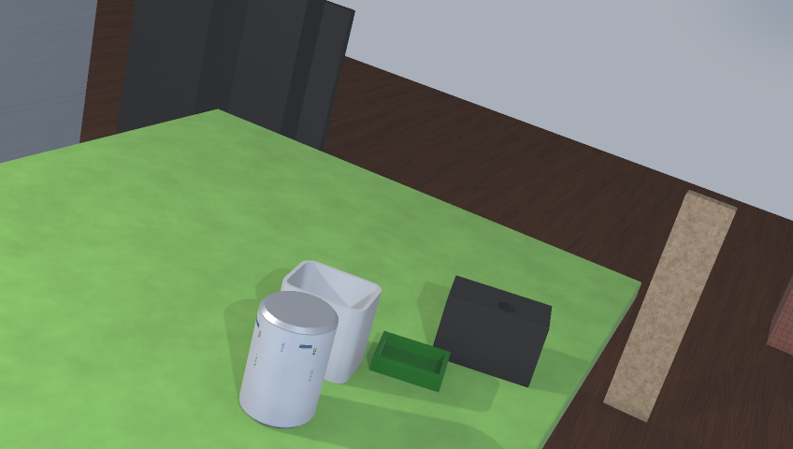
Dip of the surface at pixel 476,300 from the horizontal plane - 2 deg
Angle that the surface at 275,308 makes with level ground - 0 deg
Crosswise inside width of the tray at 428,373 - 4.9 centimetres
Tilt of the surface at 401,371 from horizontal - 90 deg
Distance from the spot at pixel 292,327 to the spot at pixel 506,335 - 30.0 centimetres
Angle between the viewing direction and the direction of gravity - 68 deg
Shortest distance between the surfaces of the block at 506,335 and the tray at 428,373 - 1.1 centimetres
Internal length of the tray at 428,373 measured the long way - 6.8 centimetres
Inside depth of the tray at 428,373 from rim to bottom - 1.3 centimetres
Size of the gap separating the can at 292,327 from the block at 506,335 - 18.8 centimetres
